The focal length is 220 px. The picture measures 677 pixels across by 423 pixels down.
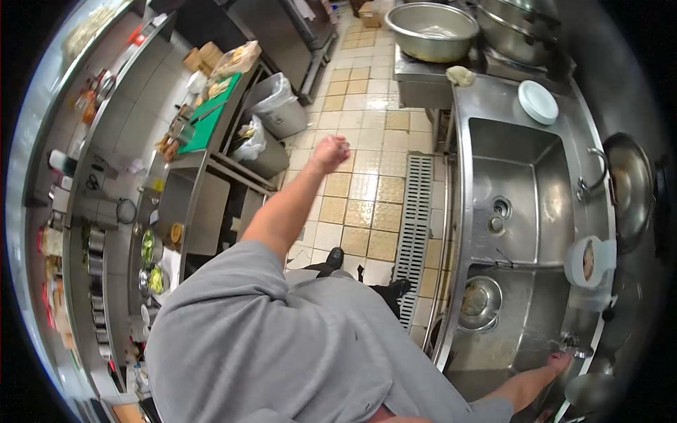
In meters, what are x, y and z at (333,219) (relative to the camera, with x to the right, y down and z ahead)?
(-0.054, 0.073, 1.740)

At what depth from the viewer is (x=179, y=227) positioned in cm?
134.7

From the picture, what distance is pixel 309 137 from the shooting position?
6.840 ft

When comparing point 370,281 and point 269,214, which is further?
point 370,281

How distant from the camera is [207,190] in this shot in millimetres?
1172

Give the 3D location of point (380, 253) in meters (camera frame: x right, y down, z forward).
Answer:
(0.295, 0.320, 1.570)

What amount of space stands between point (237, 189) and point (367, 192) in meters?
1.021

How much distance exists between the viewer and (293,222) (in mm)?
392

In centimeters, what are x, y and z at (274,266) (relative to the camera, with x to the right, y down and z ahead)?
(-8.6, 7.4, 26.8)

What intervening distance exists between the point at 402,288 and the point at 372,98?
1.793m

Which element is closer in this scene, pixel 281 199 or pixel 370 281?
pixel 281 199

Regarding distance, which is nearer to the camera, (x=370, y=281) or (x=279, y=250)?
(x=279, y=250)

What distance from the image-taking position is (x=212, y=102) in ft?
4.024

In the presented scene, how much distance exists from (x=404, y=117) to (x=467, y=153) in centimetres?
137.3

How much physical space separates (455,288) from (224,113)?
5.156 feet

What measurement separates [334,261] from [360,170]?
2.522ft

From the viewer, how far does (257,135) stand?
145.8 centimetres

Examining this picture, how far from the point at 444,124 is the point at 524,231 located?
37.65 inches

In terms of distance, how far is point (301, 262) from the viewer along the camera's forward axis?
1725 millimetres

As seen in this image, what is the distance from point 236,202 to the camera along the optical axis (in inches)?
61.89

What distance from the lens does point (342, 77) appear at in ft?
7.328
